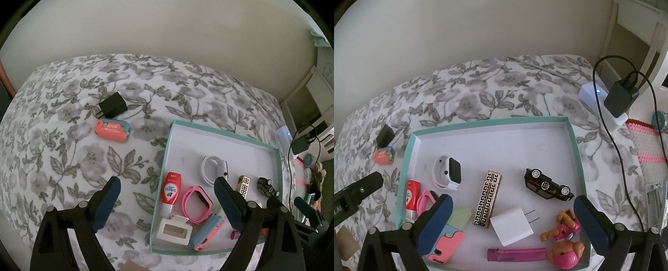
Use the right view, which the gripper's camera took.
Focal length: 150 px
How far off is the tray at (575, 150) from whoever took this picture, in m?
The camera sees the tray at (575, 150) at a depth of 0.199 meters.
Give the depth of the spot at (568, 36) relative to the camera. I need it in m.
The estimated depth of the spot at (568, 36) from the camera is 0.360 meters.
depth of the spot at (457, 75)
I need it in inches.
The spot at (457, 75) has a depth from the camera of 15.2 inches.
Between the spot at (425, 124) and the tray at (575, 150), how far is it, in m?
The spot at (425, 124) lies at a distance from the tray at (575, 150) of about 0.309 meters.
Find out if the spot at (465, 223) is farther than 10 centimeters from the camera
yep
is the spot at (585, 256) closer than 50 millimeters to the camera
nope
